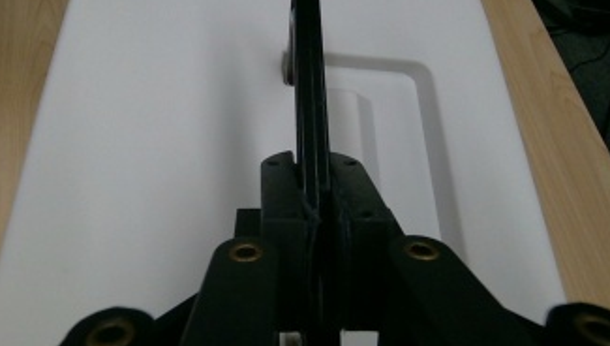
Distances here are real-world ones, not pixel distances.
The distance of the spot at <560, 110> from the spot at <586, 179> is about 68mm.
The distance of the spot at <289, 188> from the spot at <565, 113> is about 395mm.
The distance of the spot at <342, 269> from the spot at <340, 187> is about 18mm.
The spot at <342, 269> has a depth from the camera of 80mm.
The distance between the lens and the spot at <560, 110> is 395mm.
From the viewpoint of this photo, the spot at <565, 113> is 394mm away.
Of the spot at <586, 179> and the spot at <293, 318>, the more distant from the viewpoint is the spot at <586, 179>.
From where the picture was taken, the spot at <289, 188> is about 89mm away.
